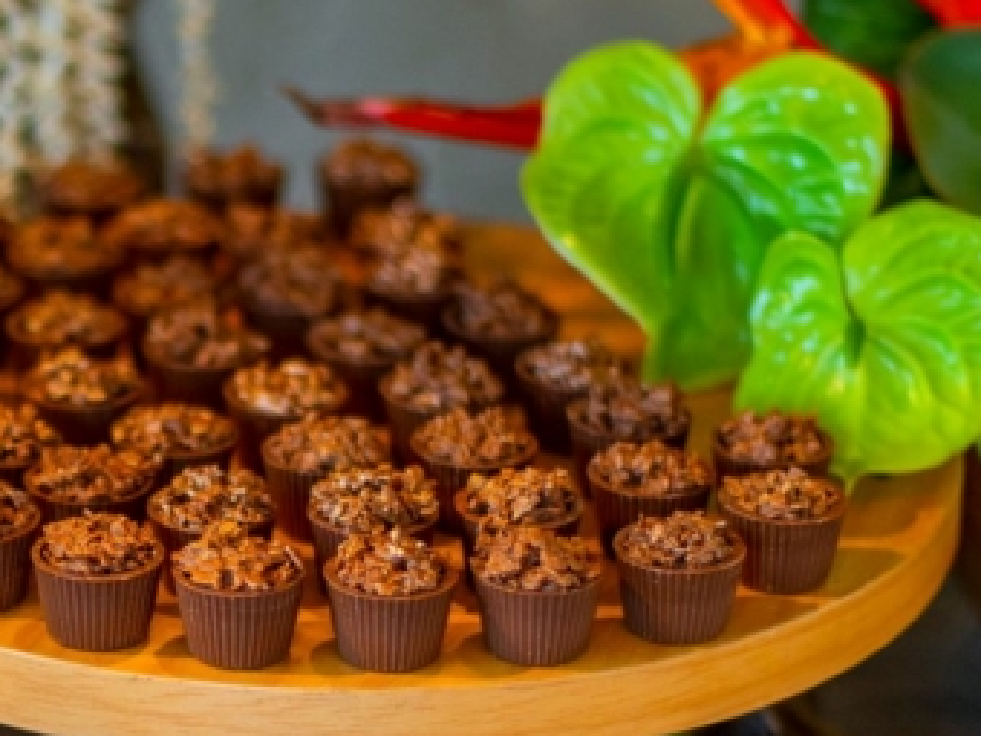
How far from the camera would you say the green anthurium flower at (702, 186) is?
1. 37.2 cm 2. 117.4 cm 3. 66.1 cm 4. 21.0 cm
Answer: 2.
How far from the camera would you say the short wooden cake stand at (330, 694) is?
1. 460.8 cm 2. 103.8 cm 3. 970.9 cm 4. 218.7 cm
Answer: 2.
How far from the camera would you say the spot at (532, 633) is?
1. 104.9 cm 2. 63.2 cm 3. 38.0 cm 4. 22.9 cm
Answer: 1.
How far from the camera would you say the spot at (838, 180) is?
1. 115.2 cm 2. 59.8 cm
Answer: 1.
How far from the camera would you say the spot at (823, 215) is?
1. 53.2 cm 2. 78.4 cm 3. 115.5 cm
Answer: 3.
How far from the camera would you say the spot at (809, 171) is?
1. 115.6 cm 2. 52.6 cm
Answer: 1.
